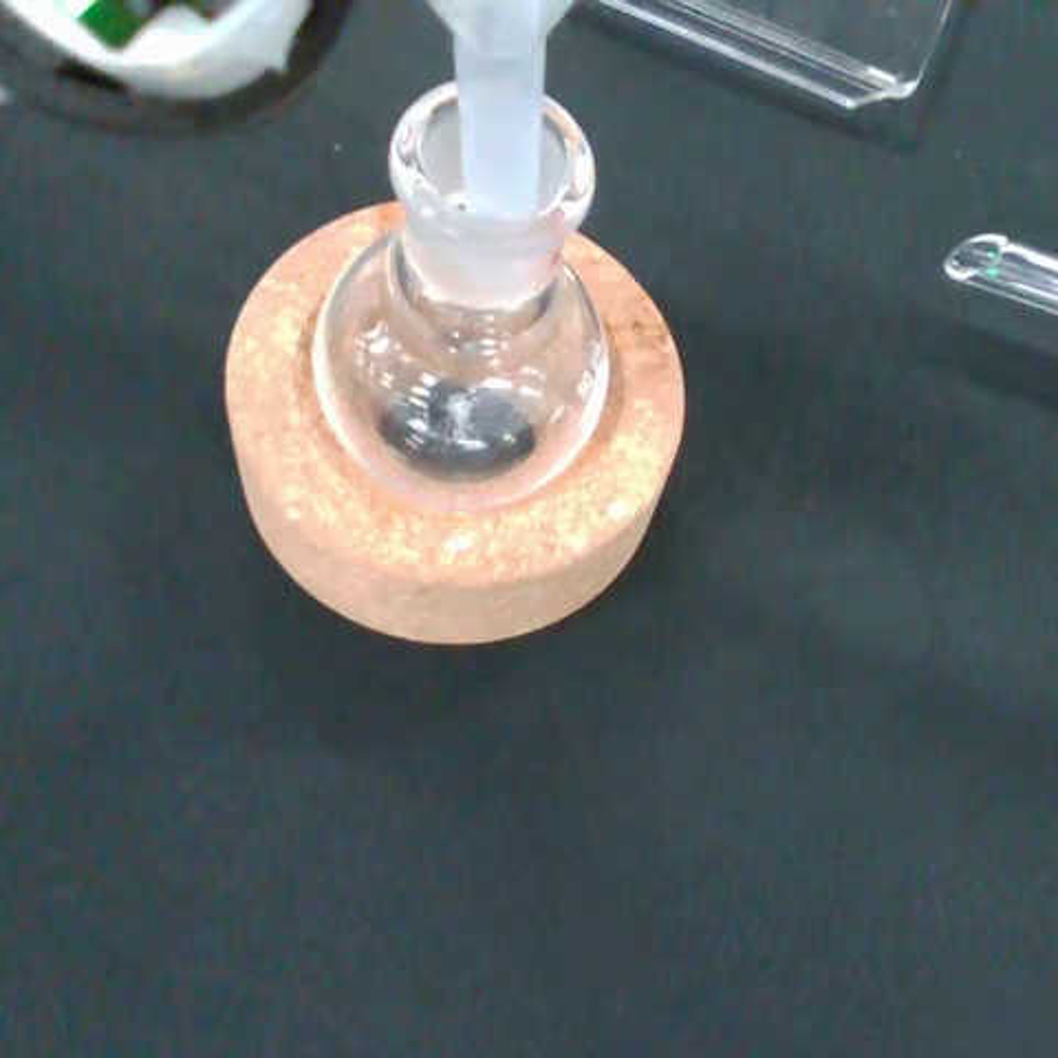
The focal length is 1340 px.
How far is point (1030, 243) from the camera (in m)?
0.310
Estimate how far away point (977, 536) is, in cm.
27.3
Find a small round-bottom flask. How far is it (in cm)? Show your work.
Pixel: (461, 364)
Endpoints: (329, 297), (587, 297)
Apparent span = 587 - 329 = 258 px
Physical span: about 4.2 cm
Distance from the camera = focal length * physical span / apparent span = 1340 * 4.2 / 258 = 21.8 cm
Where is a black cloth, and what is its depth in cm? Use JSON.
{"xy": [935, 743], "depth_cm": 25.1}
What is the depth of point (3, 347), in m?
0.252
